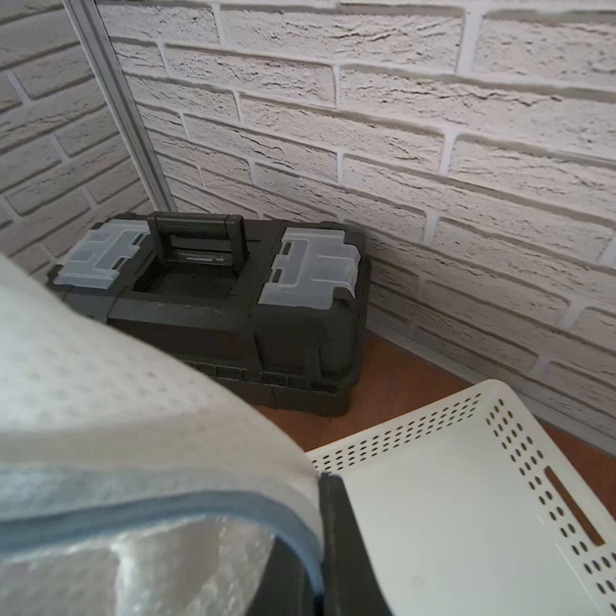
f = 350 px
Input: my fingertips and the black toolbox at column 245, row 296: how far apart, in cm? Tell me briefly.
Output: Around 31.4 centimetres, I'd say.
Input: my fingertips and the white perforated basket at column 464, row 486: how far apart, in cm? Tell me briefly.
Output: Around 38.2 centimetres, I'd say.
